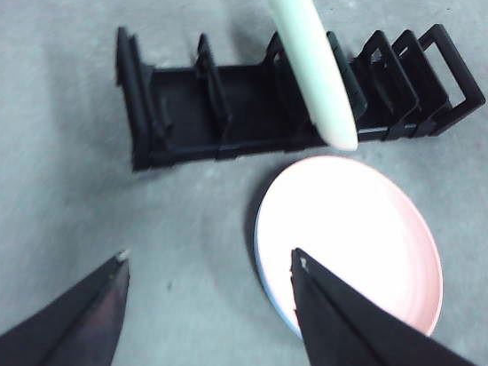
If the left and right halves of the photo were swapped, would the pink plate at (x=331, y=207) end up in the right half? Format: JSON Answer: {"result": "no"}
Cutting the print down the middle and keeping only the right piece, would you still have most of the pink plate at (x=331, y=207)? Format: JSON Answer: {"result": "yes"}
